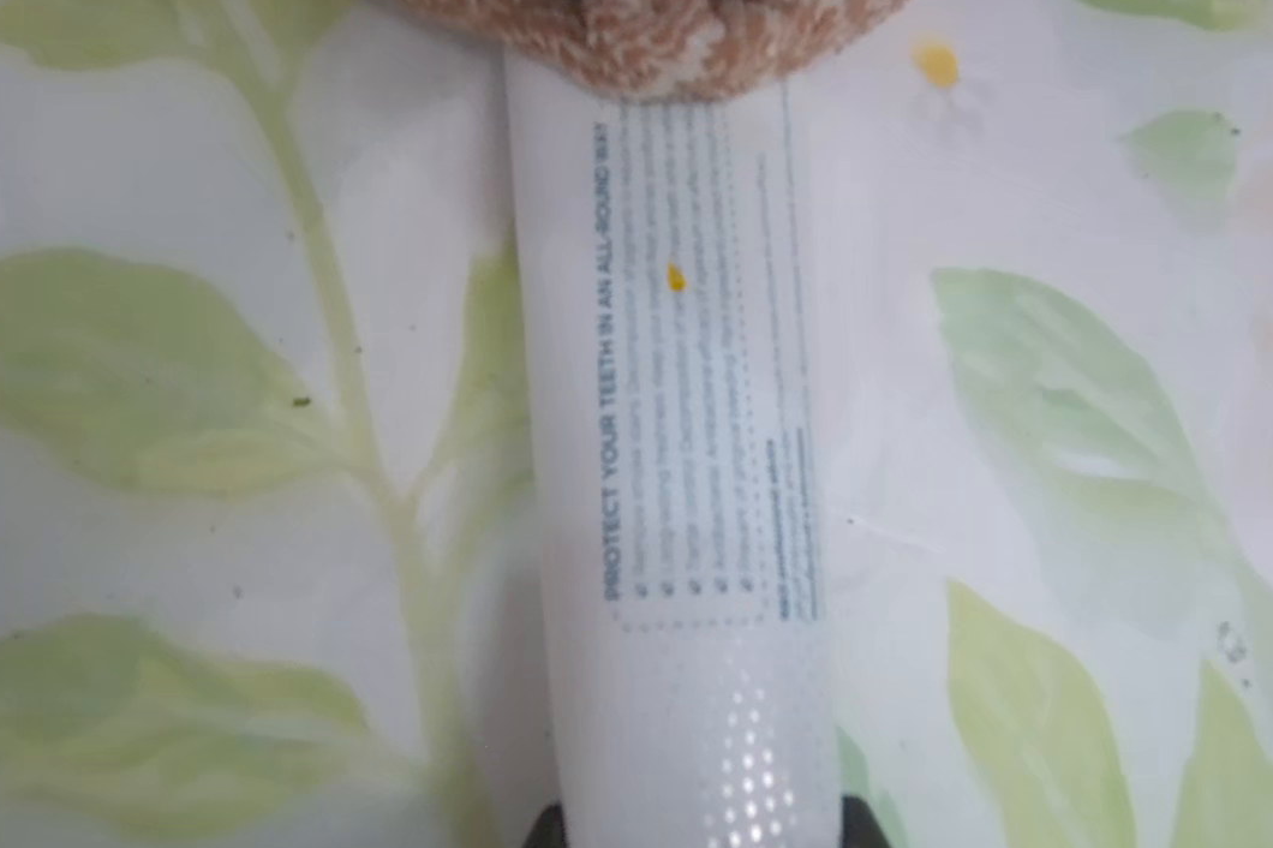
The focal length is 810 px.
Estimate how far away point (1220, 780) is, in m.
0.12
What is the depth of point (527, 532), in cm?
10.3
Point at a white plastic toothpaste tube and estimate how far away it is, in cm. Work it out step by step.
Pixel: (658, 191)
Edge pixels: (540, 502), (818, 484)
Apparent span = sqrt((818 - 540)^2 + (502 - 484)^2) = 279 px
Real span ≈ 3.3 cm
Depth = focal length * real span / apparent span = 810 * 3.3 / 279 = 9.6 cm
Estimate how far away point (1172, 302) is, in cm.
13.0
